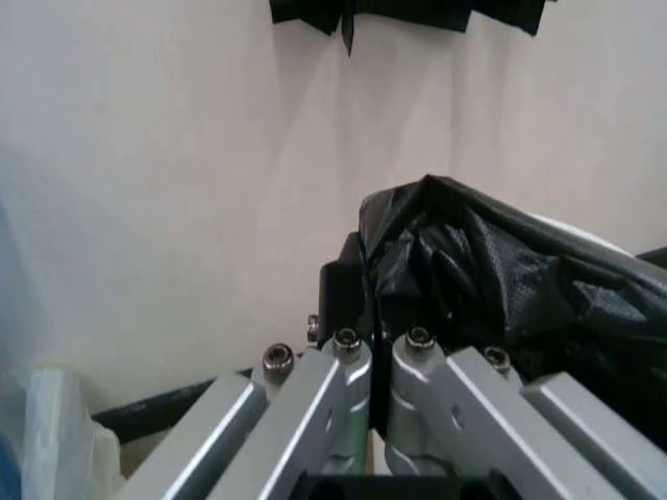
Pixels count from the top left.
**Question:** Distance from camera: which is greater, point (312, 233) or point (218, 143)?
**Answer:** Point (312, 233)

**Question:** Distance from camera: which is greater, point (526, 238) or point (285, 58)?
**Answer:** Point (285, 58)

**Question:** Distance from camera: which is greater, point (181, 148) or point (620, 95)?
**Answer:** Point (620, 95)

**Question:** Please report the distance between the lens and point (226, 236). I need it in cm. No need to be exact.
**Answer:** 41 cm

